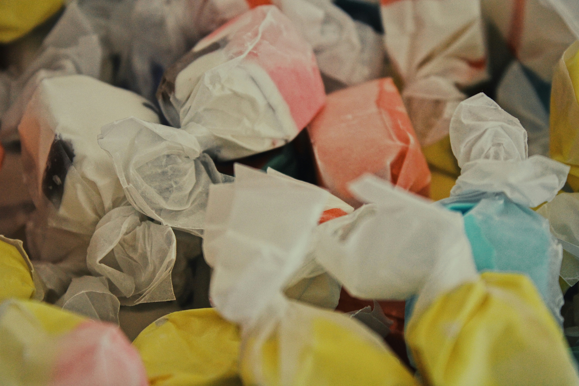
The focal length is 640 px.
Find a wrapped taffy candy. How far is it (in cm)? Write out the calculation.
Position in the image: (88, 197)
Opposite edges: (56, 78), (114, 318)
Apparent size = sqrt((114 - 56)**2 + (318 - 78)**2) = 247 px
Real size ~ 4.3 cm
Depth = focal length * real size / apparent size = 640 * 4.3 / 247 = 11.1 cm
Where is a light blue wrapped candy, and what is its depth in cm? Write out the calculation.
Position in the image: (504, 197)
Opposite edges: (474, 98), (560, 322)
Apparent size = sqrt((560 - 474)**2 + (322 - 98)**2) = 240 px
Real size ~ 3.7 cm
Depth = focal length * real size / apparent size = 640 * 3.7 / 240 = 9.9 cm
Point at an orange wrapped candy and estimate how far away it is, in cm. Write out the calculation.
Position in the image: (366, 140)
Opposite edges: (322, 109), (429, 186)
Apparent size = sqrt((429 - 322)**2 + (186 - 109)**2) = 132 px
Real size ~ 2.5 cm
Depth = focal length * real size / apparent size = 640 * 2.5 / 132 = 12.1 cm
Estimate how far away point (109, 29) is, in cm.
14.7
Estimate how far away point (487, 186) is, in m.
0.098
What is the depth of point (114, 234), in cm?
10.7
